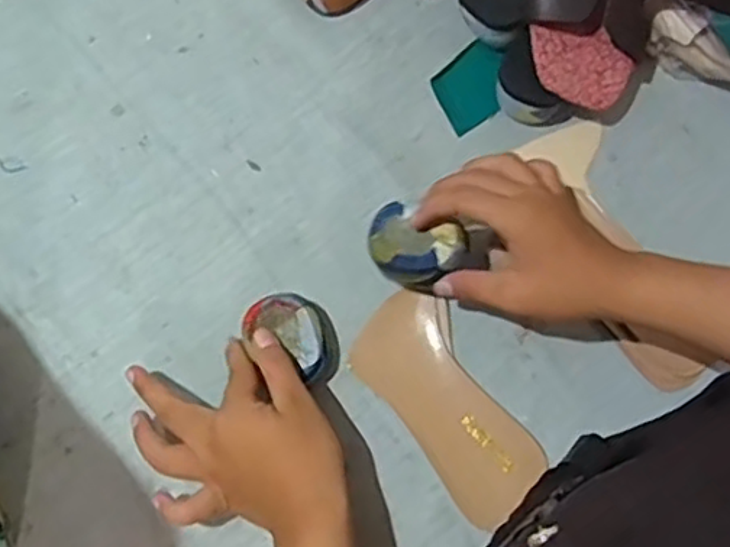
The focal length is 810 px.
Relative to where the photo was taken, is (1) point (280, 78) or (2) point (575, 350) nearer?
(2) point (575, 350)

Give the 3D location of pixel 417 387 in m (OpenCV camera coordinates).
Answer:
(0.035, 0.074, 0.534)

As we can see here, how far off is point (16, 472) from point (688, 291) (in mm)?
431

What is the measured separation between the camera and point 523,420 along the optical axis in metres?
0.531

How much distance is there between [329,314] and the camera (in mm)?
558

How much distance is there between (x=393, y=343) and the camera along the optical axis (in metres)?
0.537

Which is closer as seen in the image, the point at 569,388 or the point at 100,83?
the point at 569,388

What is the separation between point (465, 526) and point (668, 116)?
32.4cm

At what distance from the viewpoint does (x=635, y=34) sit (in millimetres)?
534

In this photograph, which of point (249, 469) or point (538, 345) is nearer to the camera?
point (249, 469)

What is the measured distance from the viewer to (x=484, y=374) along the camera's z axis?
0.537 meters

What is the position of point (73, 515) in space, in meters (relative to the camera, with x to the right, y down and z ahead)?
(-0.182, 0.151, 0.534)

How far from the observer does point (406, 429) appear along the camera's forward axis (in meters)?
0.535

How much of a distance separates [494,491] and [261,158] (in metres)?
0.278

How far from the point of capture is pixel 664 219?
1.852 feet

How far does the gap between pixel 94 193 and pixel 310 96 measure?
16.7cm

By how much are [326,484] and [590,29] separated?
1.135ft

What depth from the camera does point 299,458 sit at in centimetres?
47.0

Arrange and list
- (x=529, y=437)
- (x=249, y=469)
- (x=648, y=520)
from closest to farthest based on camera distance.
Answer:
(x=648, y=520)
(x=249, y=469)
(x=529, y=437)

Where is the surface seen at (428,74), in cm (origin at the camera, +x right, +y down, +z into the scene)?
(4.7, -14.8, 59.3)

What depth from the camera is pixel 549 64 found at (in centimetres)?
54.0

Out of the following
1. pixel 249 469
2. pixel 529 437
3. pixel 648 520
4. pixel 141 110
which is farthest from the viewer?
pixel 141 110

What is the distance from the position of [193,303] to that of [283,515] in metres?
0.169
